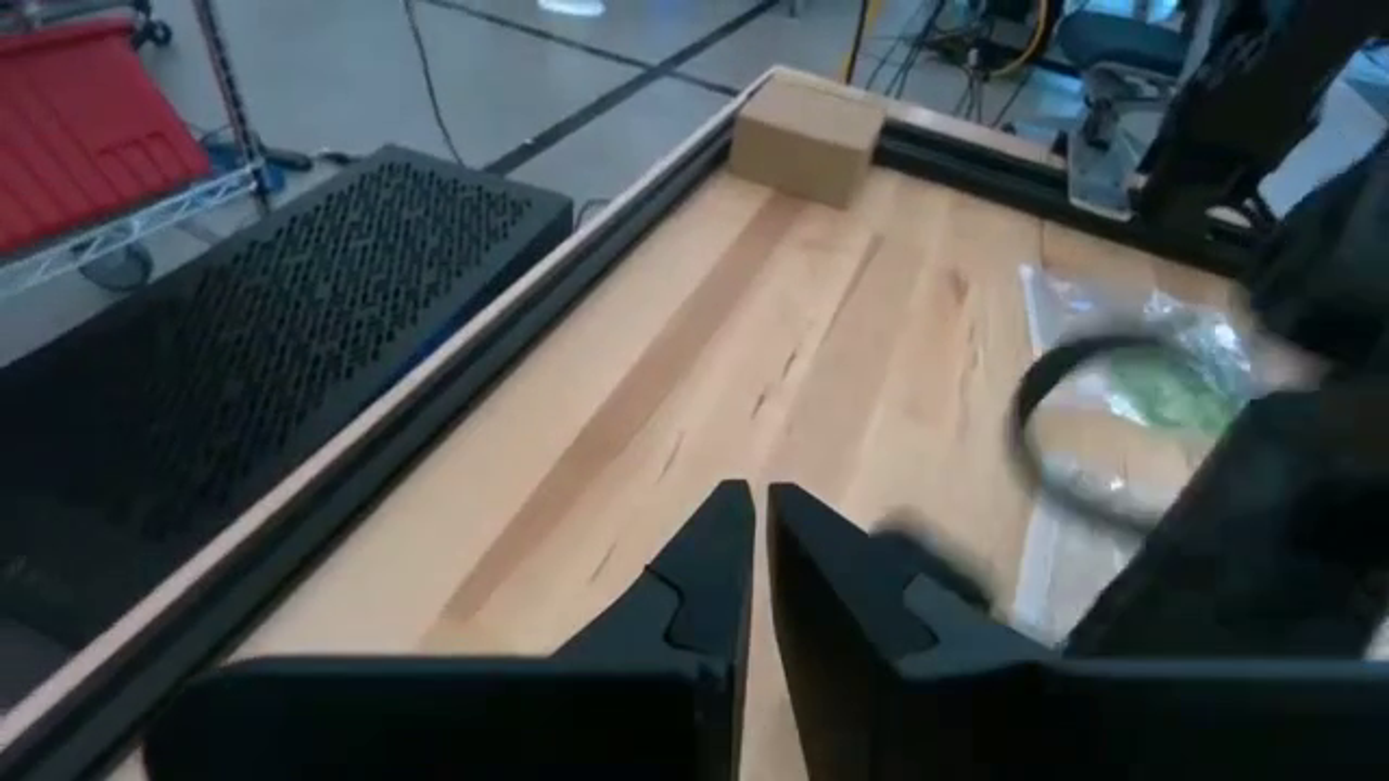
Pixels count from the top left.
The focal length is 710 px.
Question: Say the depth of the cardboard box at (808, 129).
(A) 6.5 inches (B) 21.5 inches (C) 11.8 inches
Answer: B

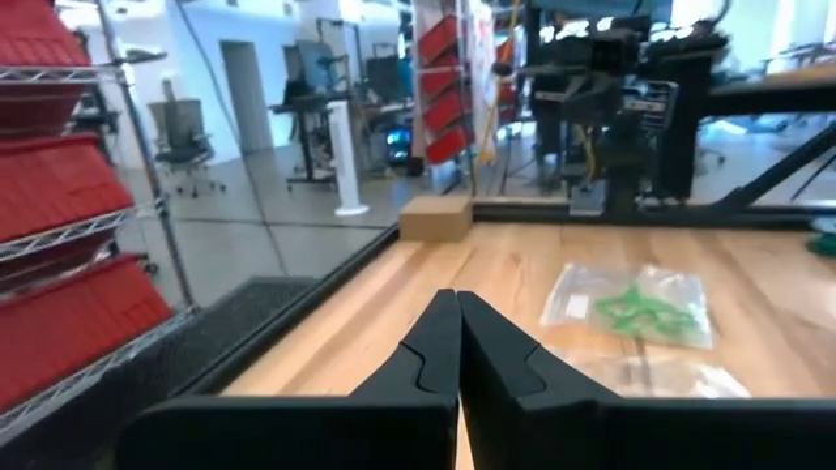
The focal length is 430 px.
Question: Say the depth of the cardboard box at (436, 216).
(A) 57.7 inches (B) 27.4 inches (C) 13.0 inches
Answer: B

